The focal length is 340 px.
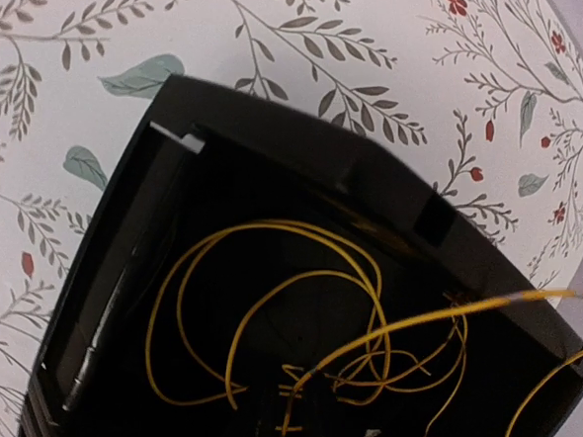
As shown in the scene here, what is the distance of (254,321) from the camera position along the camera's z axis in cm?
12.7

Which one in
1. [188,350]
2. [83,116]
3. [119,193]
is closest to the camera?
[119,193]

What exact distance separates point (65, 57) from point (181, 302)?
0.337 feet

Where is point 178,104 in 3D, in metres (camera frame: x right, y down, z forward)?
(-0.025, -0.025, 0.069)

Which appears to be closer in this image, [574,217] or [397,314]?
[397,314]

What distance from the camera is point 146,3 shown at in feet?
0.325

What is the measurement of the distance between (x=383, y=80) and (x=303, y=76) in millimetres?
34

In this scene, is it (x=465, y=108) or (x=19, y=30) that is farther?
(x=465, y=108)

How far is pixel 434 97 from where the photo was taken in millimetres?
132

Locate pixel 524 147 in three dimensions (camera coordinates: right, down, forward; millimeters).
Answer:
(127, -38, 151)

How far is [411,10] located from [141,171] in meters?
0.129

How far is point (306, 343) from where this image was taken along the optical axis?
13.4 centimetres

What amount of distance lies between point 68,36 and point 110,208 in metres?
0.078

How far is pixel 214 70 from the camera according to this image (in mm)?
110

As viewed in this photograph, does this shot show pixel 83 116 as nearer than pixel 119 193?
No

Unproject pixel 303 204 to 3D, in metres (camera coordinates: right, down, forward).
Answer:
(0.004, -0.005, 0.120)

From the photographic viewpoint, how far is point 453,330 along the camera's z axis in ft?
0.479

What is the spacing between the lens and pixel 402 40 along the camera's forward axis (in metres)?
0.124

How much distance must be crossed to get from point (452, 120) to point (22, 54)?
18.3 centimetres

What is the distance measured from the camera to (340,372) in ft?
0.455

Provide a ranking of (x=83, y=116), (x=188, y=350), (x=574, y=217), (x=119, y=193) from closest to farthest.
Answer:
(x=119, y=193) → (x=83, y=116) → (x=188, y=350) → (x=574, y=217)

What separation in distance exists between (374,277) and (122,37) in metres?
0.136

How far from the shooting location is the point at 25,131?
9.7 cm
